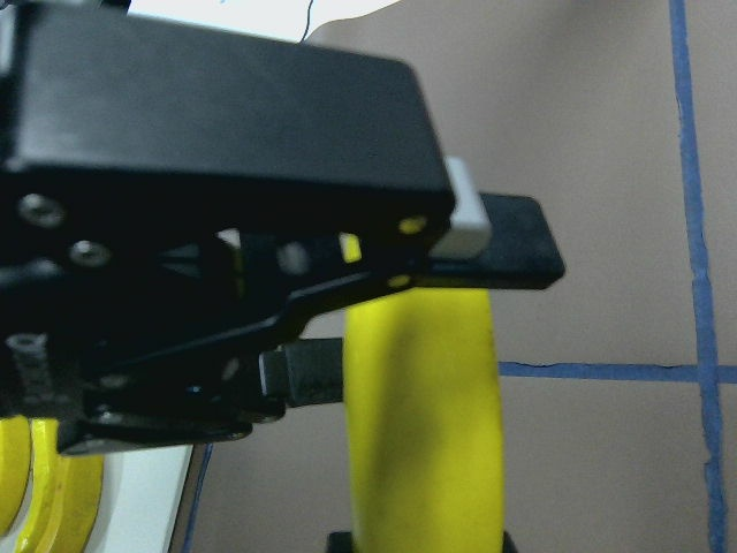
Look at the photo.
What's the depth of the point at (393, 523) in this frame (meters)?
0.119 m
What distance separates the point at (635, 88) from the camera (meters)?
0.389 m
Say how far the point at (309, 364) is from the point at (115, 387). In meters, please.
0.063 m
Camera distance of the point at (309, 364) (meters)?
0.175 m
I want to know how far the point at (238, 78) is from the camera. In meters, please.
0.078 m
In this photo, does the point at (485, 411) lie less than 0.18 m from the point the shot was taken from?
Yes
